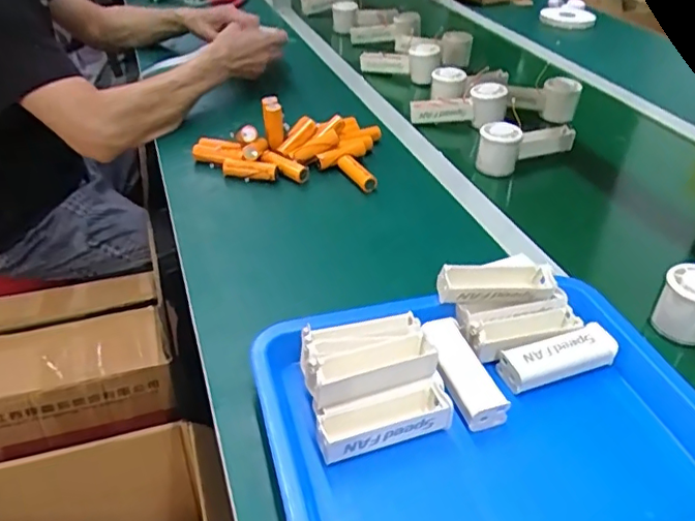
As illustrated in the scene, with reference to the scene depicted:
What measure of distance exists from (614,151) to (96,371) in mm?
884

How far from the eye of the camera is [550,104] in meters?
1.039

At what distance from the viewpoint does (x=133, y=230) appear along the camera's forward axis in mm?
1088

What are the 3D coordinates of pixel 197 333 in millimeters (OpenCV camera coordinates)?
(-146, 71, 572)

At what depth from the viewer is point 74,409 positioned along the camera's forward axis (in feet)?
2.736

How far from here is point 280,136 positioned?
2.855 feet

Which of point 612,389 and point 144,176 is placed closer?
point 612,389

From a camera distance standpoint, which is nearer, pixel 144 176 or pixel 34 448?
pixel 34 448

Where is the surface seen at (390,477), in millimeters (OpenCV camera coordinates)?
(32, 163, 444)

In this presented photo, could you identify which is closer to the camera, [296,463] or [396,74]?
[296,463]

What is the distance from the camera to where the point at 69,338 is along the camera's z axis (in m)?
0.879

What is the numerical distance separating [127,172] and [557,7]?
50.17 inches

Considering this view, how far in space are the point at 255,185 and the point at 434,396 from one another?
1.431ft

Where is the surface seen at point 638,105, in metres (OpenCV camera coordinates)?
(0.488, -0.259, 0.987)

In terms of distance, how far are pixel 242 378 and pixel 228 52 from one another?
0.847 metres

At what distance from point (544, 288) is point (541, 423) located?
0.412ft

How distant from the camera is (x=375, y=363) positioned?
0.453 meters

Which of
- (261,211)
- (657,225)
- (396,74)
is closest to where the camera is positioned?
(261,211)

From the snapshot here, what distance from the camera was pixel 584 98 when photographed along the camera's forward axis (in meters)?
1.010

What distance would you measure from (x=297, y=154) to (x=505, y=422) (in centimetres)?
49.5

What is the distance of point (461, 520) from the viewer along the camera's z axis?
44.1 centimetres

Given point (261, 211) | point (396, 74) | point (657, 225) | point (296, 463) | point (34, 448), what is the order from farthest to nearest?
point (396, 74), point (657, 225), point (34, 448), point (261, 211), point (296, 463)

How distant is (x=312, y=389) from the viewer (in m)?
0.442
